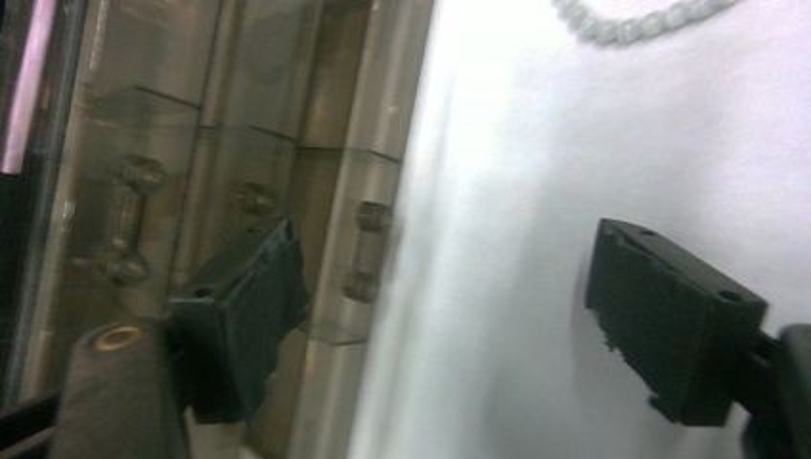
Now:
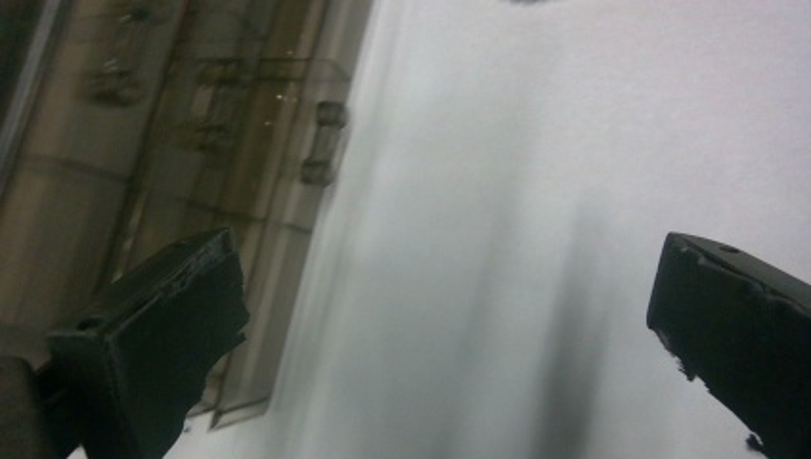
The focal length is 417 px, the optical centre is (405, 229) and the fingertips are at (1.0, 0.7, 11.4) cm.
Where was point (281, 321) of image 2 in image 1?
[344, 435]
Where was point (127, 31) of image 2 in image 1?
[126, 207]
